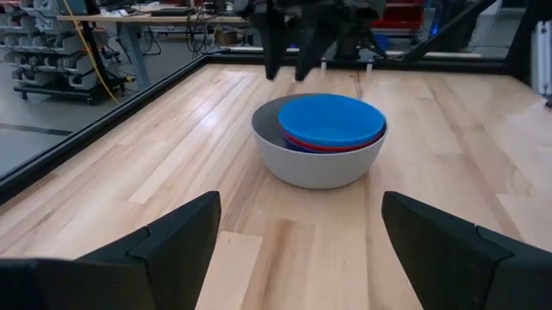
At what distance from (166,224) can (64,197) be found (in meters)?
0.317

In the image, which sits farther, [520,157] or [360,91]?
[360,91]

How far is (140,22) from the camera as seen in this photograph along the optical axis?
2.030 m

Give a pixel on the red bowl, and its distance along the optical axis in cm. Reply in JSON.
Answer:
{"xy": [330, 150], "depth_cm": 27.5}

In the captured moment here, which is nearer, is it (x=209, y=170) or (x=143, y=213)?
(x=143, y=213)

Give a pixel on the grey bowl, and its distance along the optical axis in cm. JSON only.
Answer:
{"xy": [318, 165], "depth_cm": 27.9}

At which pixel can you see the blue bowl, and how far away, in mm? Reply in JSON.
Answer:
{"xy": [332, 120], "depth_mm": 350}

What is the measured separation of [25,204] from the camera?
301 millimetres

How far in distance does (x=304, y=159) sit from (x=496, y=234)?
211 millimetres

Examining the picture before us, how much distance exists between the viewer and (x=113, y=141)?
0.409 meters

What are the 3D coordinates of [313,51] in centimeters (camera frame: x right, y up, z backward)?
(3.8, 11.5, -30.0)

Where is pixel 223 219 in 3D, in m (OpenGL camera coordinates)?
(-0.055, -0.062, -0.282)

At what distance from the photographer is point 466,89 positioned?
0.571m

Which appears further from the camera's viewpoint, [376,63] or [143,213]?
[376,63]

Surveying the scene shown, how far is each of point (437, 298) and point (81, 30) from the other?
286.8 cm

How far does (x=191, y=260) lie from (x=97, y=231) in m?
0.248

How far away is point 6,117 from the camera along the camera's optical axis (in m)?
2.182

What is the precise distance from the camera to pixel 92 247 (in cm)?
25.4

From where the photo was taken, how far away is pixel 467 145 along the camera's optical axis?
38.9 centimetres

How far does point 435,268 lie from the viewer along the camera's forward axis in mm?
77
